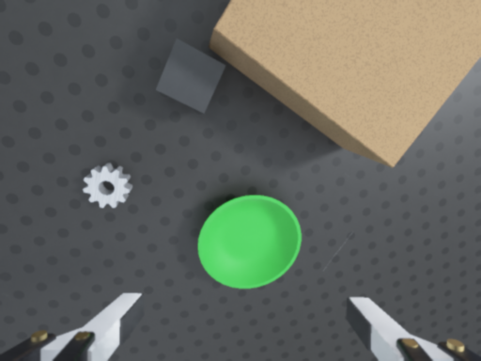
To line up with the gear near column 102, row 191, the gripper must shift left.
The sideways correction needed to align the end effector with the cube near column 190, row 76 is 4 cm to the left.
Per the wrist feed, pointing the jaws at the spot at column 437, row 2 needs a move up.
